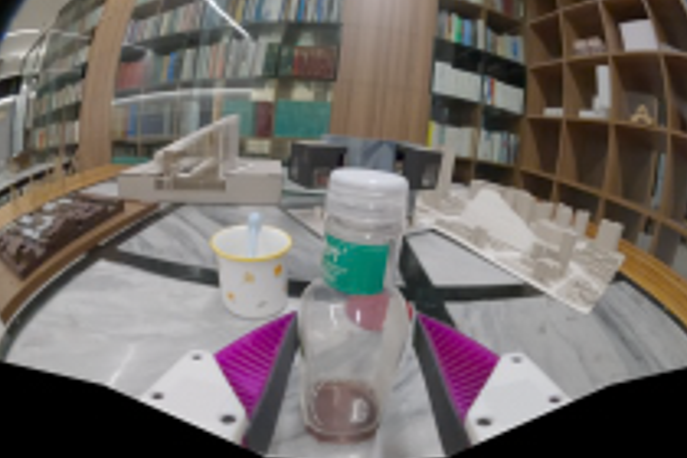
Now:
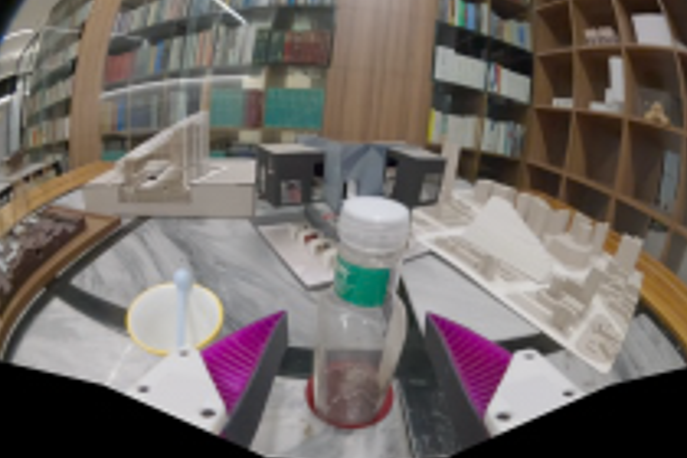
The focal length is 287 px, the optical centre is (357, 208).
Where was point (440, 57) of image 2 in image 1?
[438, 71]
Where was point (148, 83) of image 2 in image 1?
[161, 92]
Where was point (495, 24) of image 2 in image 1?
[490, 39]
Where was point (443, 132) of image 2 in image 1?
[441, 142]
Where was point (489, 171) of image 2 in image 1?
[484, 176]
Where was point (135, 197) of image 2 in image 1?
[171, 185]
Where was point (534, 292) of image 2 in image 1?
[520, 258]
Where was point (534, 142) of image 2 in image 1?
[528, 150]
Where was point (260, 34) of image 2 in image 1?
[269, 48]
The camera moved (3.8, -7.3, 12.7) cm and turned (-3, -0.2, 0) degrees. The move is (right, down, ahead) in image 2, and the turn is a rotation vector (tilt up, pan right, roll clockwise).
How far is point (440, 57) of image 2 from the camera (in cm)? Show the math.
Same point in image 1: (438, 71)
Lens distortion: too large to triangulate
Depth by eye ≈ 186.9 cm
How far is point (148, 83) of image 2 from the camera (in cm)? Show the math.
Same point in image 1: (161, 92)
Lens distortion: too large to triangulate
Depth by eye ≈ 173.6 cm
